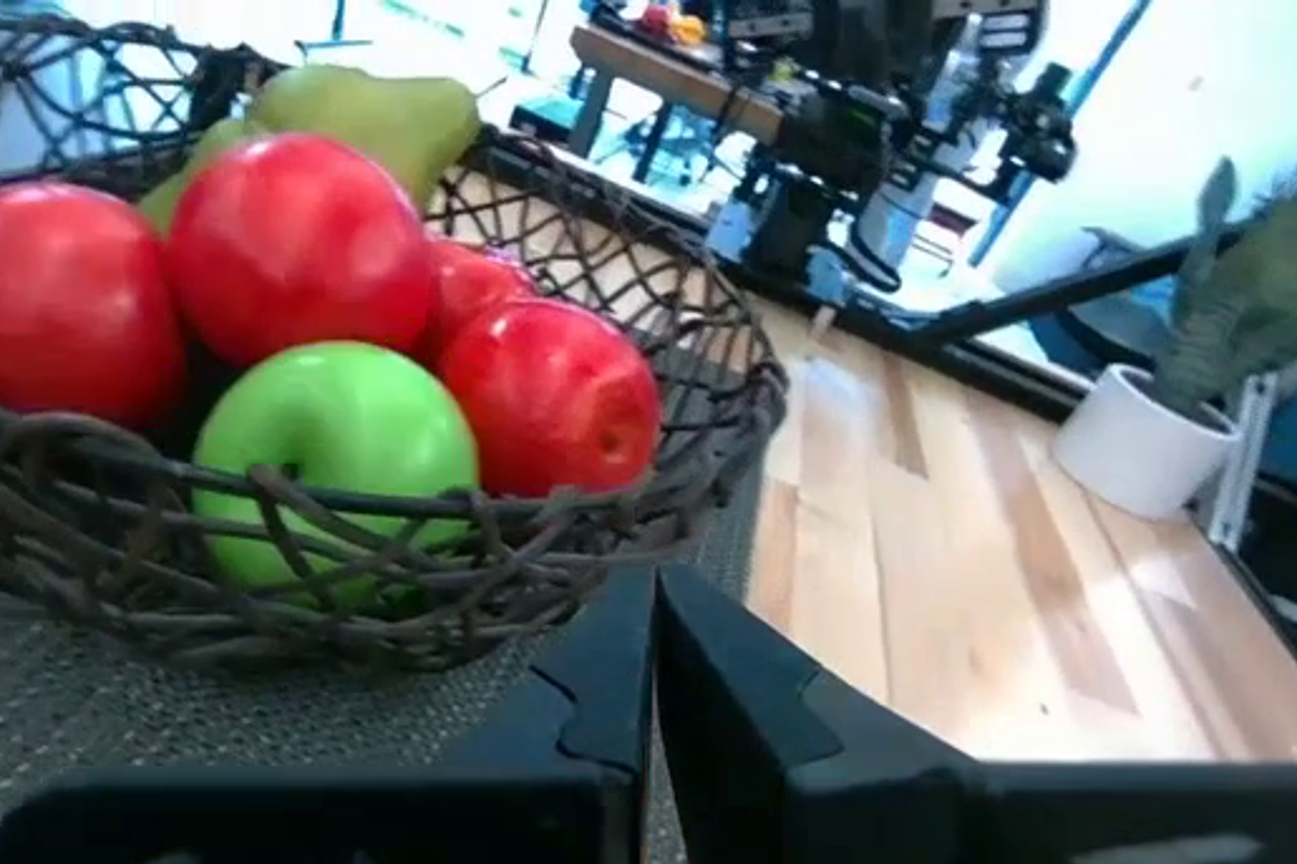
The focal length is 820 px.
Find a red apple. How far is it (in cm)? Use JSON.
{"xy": [300, 248], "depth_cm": 24.5}
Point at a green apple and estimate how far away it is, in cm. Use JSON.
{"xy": [341, 414], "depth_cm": 21.7}
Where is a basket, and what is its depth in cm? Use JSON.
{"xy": [49, 540], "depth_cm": 15.3}
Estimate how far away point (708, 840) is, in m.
0.080
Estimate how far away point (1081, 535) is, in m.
0.517
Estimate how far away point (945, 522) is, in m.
0.471
